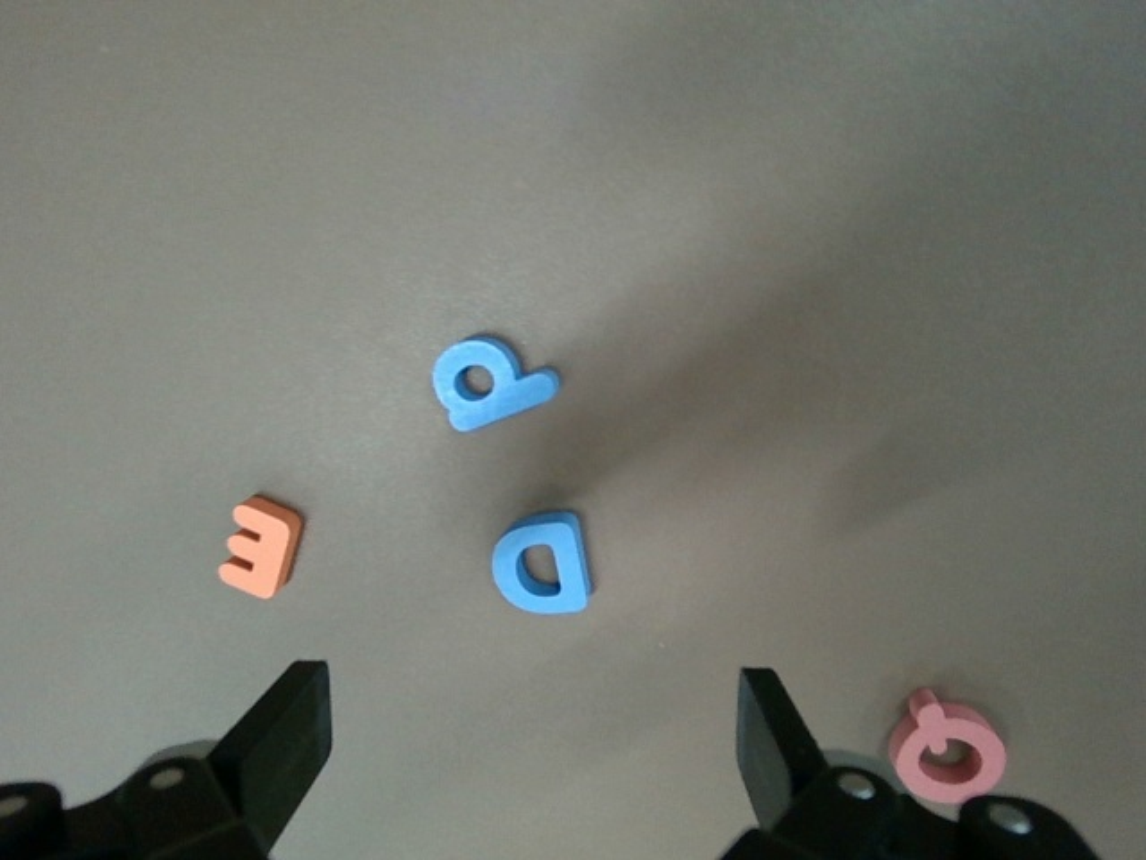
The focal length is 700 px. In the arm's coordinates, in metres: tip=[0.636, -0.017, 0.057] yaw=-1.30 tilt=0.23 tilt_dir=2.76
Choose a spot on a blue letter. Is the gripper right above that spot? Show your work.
Blue letter: at (555, 529)
Where the gripper would land: (569, 589)
Offset right in the image ≈ -0.004 m
Offset up in the image ≈ 0.021 m
Image right, in the arm's axes = (cos(yaw), sin(yaw)) = (cos(-1.30), sin(-1.30)) = (0.267, -0.964)
Image up, in the arm's axes = (-sin(yaw), cos(yaw)) = (0.964, 0.267)
Move = offset right · image right + offset up · image up = -0.004 · (0.267, -0.964) + 0.021 · (0.964, 0.267) = (0.019, 0.009) m
Target = tip + move = (0.636, -0.017) + (0.019, 0.009) = (0.655, -0.008) m
Distance to move = √(0.019² + 0.009²) = 0.021 m
Lined up (within 0.02 m)? 0.021 ≥ 0.02, so no
